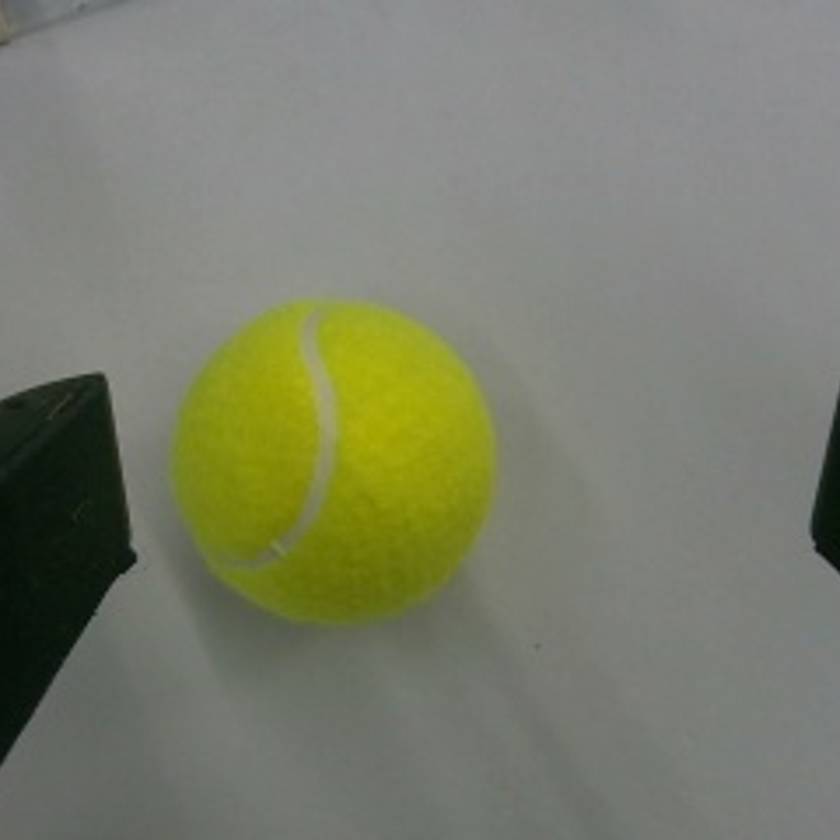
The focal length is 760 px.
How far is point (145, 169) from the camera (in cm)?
22.6
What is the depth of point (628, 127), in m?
0.246
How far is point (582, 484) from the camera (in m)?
0.197
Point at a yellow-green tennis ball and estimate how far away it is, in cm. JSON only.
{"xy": [330, 449], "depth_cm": 13.1}
